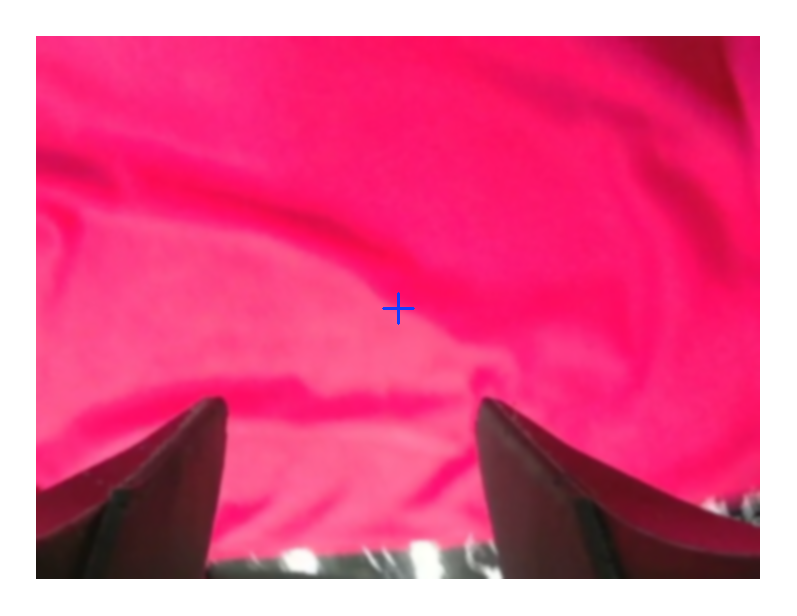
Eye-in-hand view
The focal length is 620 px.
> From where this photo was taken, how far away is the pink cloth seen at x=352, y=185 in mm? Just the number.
222
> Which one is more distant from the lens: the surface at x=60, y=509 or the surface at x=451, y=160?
surface at x=451, y=160
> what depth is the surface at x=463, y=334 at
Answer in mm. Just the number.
242
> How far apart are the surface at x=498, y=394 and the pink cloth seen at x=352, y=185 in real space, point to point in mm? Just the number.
102
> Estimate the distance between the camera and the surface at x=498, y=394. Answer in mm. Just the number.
251
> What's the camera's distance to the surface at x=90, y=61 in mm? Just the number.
220
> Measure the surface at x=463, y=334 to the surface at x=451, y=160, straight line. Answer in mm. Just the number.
68
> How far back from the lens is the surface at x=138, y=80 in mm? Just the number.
220
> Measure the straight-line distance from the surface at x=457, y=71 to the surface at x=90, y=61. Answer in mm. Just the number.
134
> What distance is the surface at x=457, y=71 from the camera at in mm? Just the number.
198
